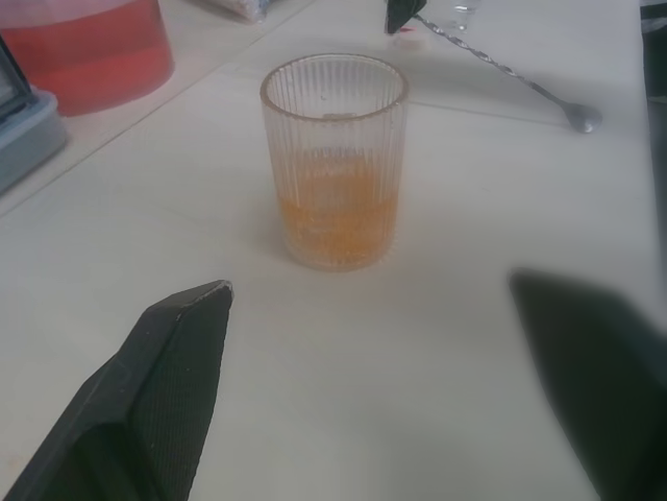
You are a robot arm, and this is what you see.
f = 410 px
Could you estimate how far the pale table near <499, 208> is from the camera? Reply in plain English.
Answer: I'd estimate 9.8 inches.
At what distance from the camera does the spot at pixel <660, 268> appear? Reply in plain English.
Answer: Approximately 8.3 inches.
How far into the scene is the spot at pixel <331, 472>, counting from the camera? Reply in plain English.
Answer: Estimated at 6.0 inches.
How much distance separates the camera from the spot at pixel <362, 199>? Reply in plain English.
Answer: Looks like 8.1 inches.
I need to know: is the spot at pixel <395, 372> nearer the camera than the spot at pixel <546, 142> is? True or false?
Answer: True.
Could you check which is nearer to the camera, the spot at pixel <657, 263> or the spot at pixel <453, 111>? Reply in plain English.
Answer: It's the spot at pixel <657, 263>.
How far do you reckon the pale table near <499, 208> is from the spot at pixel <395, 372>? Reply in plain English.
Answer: 5.1 inches or so.
